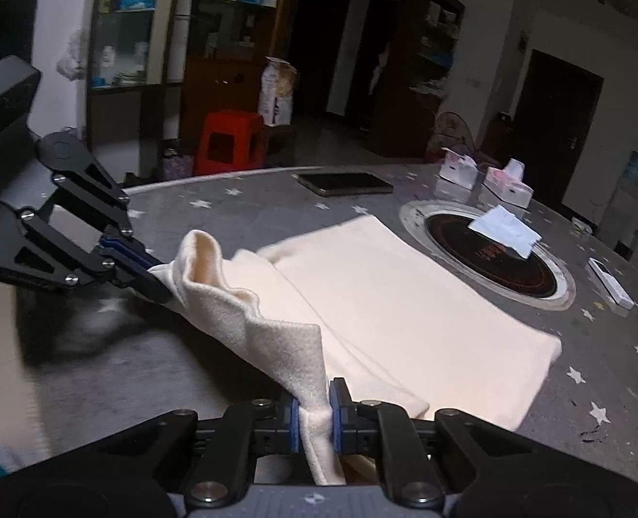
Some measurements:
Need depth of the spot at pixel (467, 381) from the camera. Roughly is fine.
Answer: Somewhere near 26cm.
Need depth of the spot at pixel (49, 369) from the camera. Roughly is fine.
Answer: Somewhere near 19cm.
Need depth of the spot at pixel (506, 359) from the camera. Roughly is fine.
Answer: Somewhere near 28cm.
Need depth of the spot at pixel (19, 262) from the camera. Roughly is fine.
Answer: Somewhere near 15cm.
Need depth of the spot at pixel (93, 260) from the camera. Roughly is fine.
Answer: Somewhere near 19cm.
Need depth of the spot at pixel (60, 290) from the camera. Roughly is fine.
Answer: Somewhere near 17cm.
